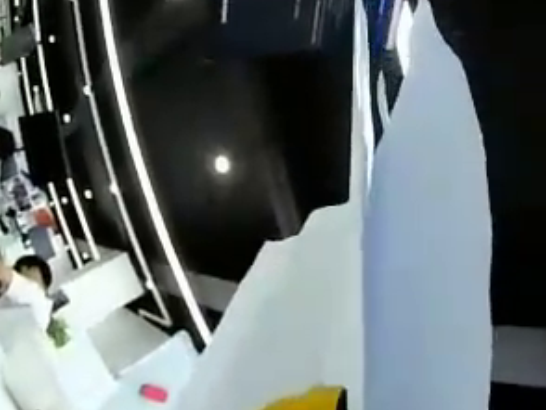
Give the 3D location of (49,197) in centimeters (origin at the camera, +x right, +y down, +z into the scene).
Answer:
(-447.8, -15.2, 684.0)

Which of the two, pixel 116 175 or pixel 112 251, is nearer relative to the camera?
pixel 116 175

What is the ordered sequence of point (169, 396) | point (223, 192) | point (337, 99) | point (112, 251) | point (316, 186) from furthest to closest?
point (112, 251)
point (223, 192)
point (316, 186)
point (337, 99)
point (169, 396)

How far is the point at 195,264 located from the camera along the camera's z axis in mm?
4418

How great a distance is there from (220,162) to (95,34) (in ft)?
9.104

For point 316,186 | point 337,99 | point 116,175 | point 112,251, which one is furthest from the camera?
point 112,251

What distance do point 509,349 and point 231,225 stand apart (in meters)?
2.615

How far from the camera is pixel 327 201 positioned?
9.224 feet

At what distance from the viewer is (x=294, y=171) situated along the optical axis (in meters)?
2.913

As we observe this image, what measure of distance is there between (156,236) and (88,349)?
3830 millimetres

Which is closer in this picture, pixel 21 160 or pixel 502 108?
pixel 502 108

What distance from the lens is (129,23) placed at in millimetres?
3794

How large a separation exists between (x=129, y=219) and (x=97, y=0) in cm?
299.8

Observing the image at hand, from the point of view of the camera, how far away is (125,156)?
468.7 centimetres

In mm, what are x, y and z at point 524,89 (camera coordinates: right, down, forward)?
(1178, -565, 1525)

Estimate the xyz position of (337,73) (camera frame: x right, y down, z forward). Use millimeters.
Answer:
(392, -848, 2386)

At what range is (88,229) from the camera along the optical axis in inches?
257.87

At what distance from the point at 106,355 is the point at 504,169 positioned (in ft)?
17.231

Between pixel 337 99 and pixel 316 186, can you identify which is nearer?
pixel 337 99

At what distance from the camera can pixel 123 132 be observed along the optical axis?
4516 mm

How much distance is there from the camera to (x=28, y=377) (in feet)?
2.301

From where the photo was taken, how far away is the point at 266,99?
286.0 centimetres

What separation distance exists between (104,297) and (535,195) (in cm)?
566.3
